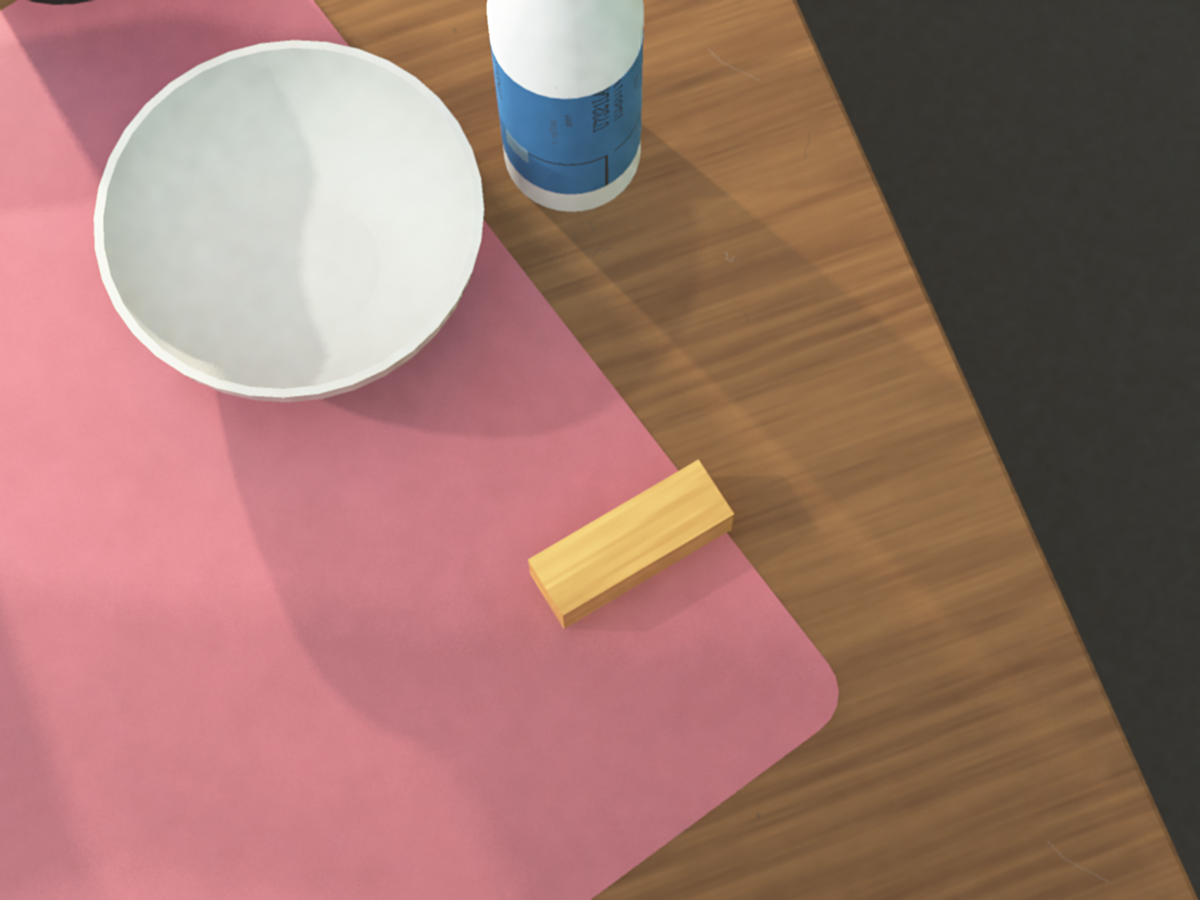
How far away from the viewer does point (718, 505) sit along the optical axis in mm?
713

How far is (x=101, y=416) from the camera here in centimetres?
74.6

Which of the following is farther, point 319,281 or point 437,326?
point 319,281

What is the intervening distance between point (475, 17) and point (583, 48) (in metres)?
0.144

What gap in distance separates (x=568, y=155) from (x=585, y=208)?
0.046 metres

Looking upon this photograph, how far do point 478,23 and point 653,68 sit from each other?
0.070m

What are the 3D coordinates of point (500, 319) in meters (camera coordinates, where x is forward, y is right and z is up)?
(0.756, -0.037, 0.048)

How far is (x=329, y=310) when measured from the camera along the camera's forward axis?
754 millimetres

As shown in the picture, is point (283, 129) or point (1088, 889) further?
point (283, 129)

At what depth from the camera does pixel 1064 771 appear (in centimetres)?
70.4

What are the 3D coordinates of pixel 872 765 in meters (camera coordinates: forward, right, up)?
(0.705, 0.093, -0.108)

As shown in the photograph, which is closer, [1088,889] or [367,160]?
[1088,889]

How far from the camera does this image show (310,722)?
711 millimetres

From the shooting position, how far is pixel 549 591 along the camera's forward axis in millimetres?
704

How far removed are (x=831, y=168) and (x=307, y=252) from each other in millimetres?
198

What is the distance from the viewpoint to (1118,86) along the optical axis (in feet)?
5.103

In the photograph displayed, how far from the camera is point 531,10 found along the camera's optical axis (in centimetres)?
65.5
